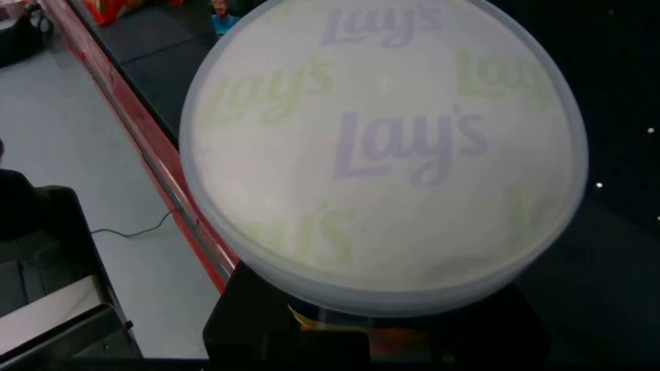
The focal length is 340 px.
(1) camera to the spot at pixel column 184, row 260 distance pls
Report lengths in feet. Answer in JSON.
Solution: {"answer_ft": 4.3}
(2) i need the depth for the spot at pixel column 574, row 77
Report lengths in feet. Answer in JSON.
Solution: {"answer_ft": 1.0}
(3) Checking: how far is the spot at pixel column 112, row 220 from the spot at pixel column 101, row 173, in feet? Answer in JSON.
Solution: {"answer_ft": 1.0}
